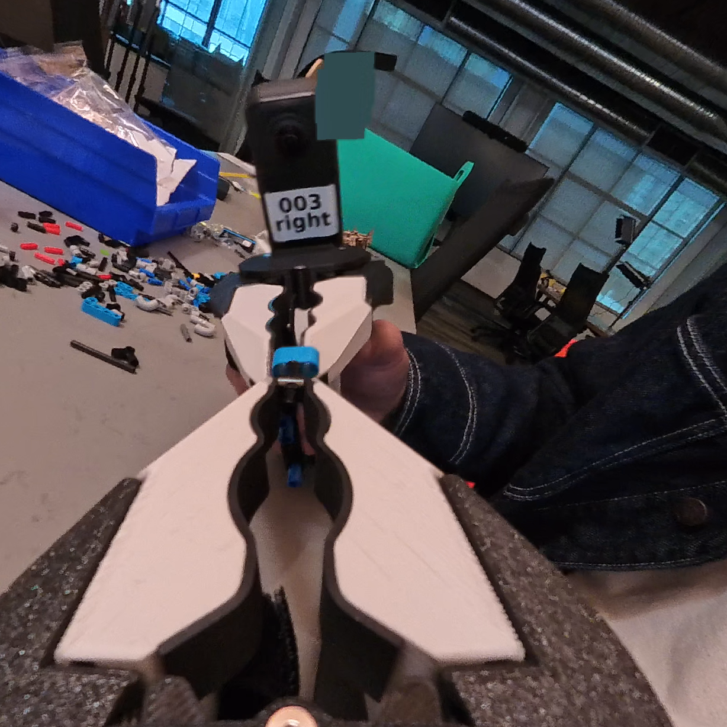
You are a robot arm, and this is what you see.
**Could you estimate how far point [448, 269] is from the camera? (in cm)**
Somewhere near 114.2 cm.

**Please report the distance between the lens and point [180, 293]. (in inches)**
The camera is 18.8 in from point [180, 293].

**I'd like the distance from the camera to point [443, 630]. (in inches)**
Estimated at 2.5 in.

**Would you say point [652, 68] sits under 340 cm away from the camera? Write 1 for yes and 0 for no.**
0

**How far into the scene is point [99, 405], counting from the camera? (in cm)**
It's 27.6 cm away.

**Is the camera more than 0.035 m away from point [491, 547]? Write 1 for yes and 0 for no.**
1

